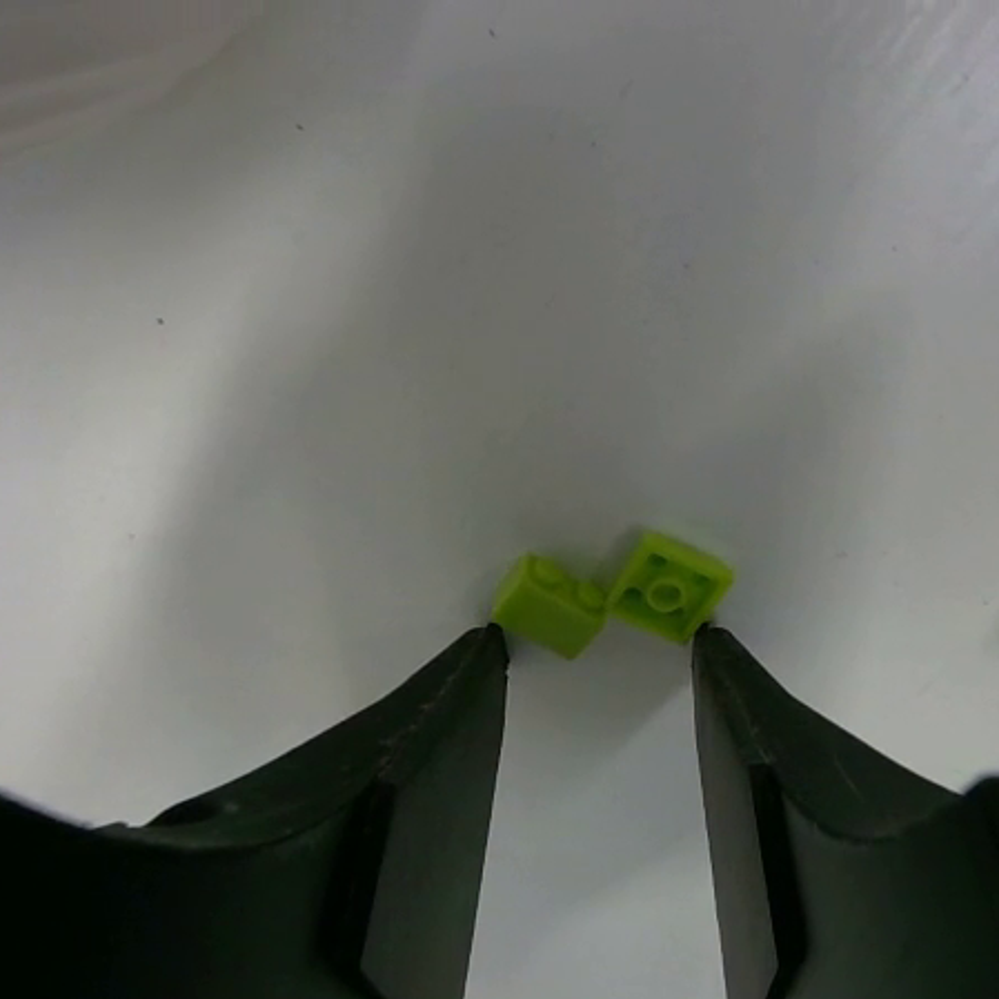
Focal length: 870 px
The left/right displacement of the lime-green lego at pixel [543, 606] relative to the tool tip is 0.8 centimeters left.
